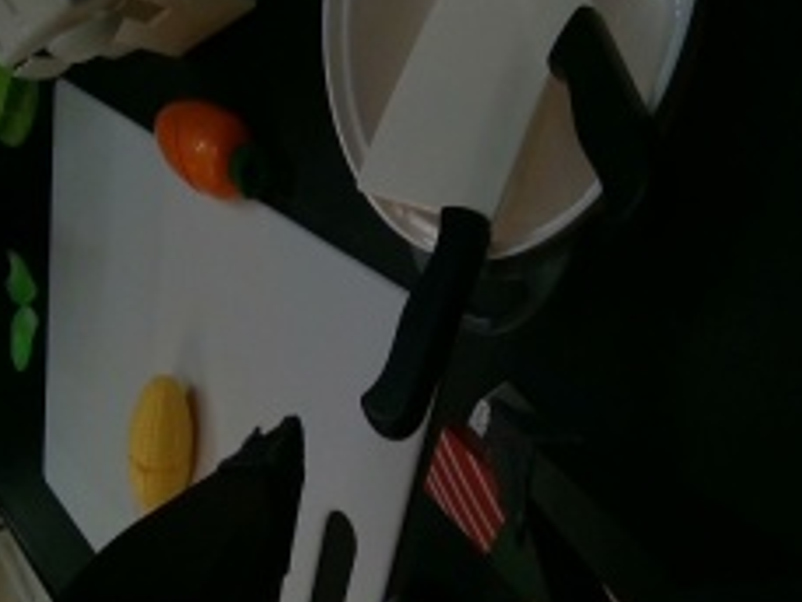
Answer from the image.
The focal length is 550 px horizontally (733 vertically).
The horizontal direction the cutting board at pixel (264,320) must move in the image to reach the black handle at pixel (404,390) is right.
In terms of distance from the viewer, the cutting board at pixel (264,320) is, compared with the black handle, farther.
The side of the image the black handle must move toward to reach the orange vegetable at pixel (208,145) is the left.
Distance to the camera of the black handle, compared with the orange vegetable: closer.
